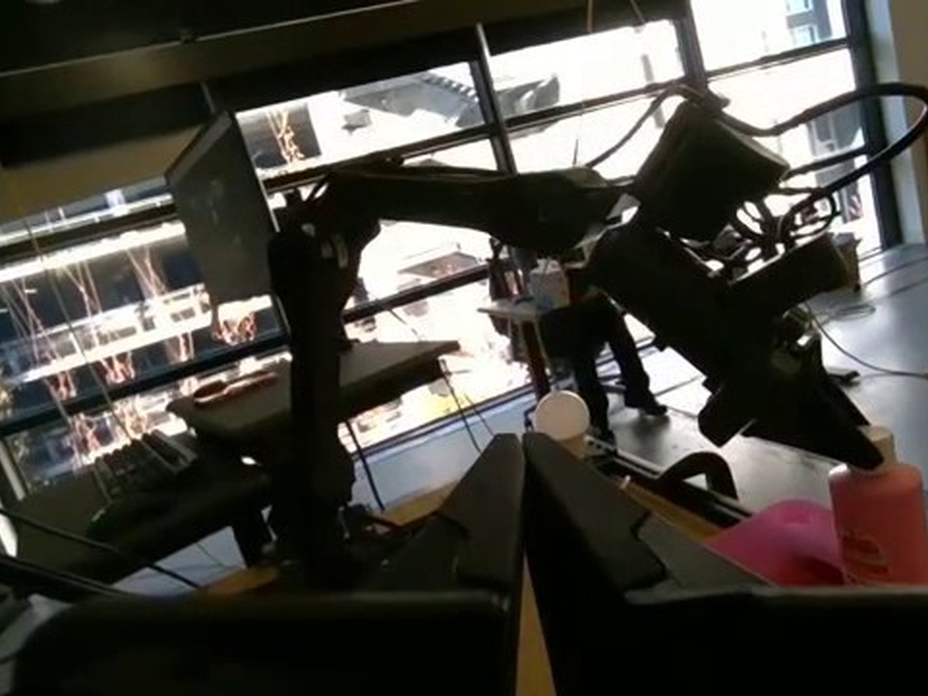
| required lateral move for the pink bottle | Right |
| camera-to-pink bottle distance | 36.5 cm |
